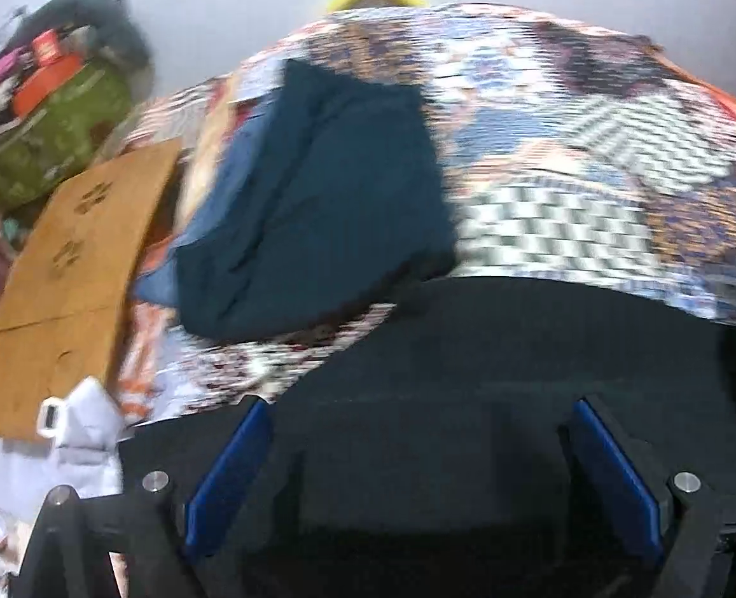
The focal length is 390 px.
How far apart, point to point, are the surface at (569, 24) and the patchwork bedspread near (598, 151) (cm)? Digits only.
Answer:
46.2
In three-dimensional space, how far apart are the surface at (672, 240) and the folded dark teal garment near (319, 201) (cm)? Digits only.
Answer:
32.5
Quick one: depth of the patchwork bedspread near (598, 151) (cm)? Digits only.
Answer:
30.9
